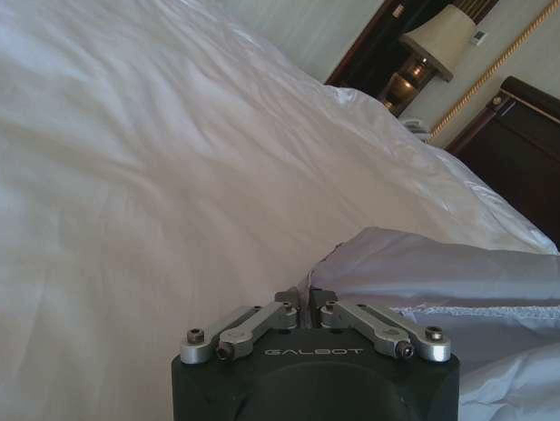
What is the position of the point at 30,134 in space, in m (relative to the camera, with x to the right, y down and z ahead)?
(-0.147, -0.045, 0.211)

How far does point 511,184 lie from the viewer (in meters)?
1.87

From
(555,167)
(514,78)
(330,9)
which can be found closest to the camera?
(555,167)

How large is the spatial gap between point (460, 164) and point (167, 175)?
1.90m

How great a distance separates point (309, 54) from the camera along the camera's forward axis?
3.49m

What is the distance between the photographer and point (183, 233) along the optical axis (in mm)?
234

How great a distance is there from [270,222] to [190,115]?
0.15 meters

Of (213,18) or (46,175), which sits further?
(213,18)

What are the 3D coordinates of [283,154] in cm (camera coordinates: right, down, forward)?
(0.5, -7.0, 44.6)

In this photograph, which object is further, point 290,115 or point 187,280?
point 290,115

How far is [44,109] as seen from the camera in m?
0.24

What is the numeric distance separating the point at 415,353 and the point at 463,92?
103.53 inches

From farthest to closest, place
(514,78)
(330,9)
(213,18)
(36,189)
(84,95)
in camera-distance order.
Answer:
(330,9) → (514,78) → (213,18) → (84,95) → (36,189)

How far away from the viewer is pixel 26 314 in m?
0.14

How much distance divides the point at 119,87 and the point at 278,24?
3.33 meters

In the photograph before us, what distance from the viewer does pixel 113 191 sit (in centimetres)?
22.1

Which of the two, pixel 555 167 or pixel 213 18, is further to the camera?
pixel 555 167

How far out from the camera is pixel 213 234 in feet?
0.83

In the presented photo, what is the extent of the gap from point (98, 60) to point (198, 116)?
103mm

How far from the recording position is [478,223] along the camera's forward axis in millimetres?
884

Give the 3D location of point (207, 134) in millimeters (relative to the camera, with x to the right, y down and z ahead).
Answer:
(-74, -78, 367)

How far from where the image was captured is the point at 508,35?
2199 millimetres

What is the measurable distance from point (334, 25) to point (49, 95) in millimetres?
3601
